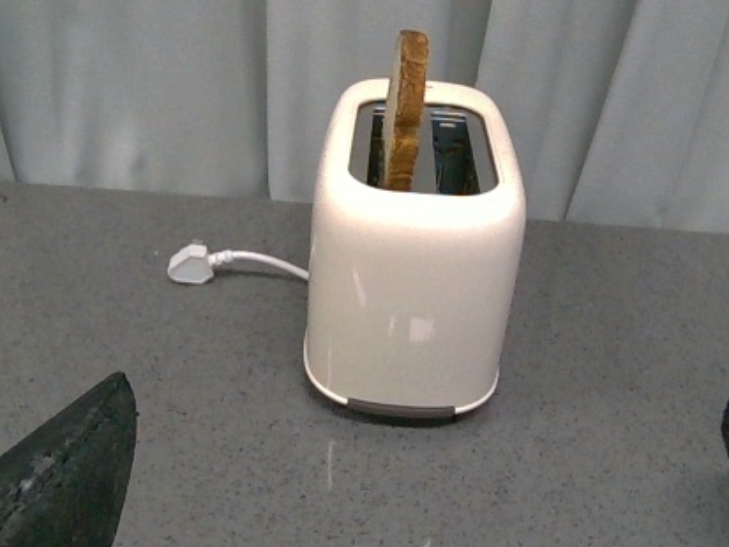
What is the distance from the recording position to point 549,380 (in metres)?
0.528

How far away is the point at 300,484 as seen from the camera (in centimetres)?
43.5

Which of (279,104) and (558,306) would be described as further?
(279,104)

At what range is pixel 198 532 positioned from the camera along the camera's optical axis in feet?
1.324

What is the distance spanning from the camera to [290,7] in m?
0.629

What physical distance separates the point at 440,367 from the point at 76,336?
28.7cm

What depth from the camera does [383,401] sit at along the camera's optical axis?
0.464 metres

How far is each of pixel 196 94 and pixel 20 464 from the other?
65.6 cm

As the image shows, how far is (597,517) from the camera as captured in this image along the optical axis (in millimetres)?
428

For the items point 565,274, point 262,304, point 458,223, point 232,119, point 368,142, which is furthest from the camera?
point 232,119

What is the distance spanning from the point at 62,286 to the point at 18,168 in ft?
0.744

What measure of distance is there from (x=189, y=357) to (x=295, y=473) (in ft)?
0.450

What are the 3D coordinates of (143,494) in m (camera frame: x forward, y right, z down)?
(0.422, -0.133, 0.133)

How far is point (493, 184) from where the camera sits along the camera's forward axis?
427 millimetres

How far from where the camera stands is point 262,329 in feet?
1.832

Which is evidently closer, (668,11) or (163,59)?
(668,11)

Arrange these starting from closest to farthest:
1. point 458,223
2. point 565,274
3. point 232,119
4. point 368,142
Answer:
point 458,223 < point 368,142 < point 565,274 < point 232,119

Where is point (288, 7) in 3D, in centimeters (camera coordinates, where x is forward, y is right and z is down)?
(62.9, -6.8, -23.8)

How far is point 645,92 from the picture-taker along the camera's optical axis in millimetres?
644

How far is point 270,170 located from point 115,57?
0.183 meters

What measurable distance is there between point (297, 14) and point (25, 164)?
1.122 feet

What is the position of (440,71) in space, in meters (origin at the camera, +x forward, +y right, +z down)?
(0.657, 0.071, -0.188)

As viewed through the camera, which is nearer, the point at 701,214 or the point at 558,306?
the point at 558,306
